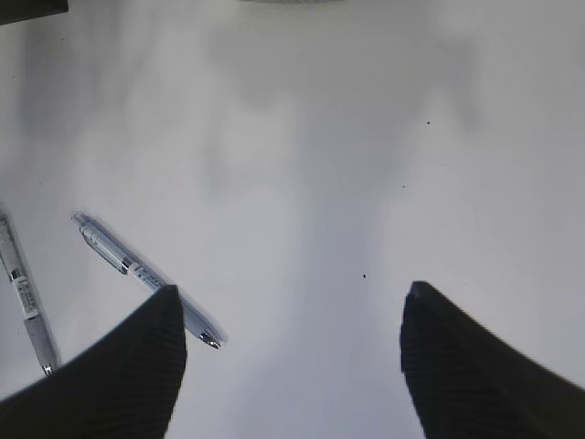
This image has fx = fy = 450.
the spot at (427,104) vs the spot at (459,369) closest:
The spot at (459,369).
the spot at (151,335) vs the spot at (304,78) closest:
The spot at (151,335).
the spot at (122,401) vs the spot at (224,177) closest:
The spot at (122,401).
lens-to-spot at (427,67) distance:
0.276 meters.
